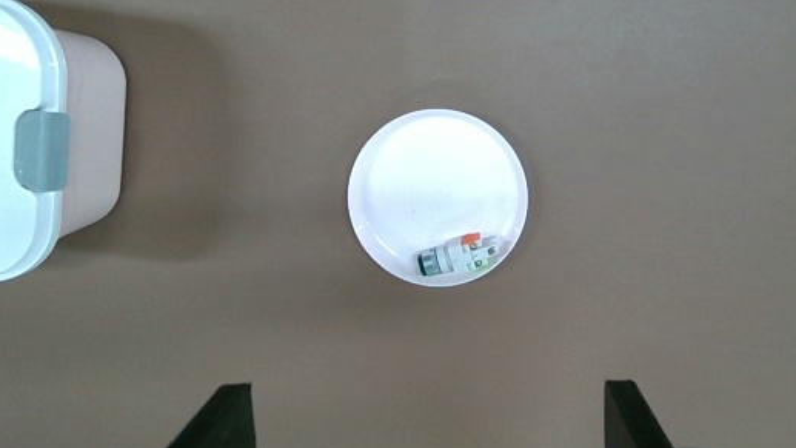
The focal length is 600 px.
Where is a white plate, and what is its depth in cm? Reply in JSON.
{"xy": [436, 176], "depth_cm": 62.1}
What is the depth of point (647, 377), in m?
0.649
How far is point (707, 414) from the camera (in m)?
0.654
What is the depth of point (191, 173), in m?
0.634
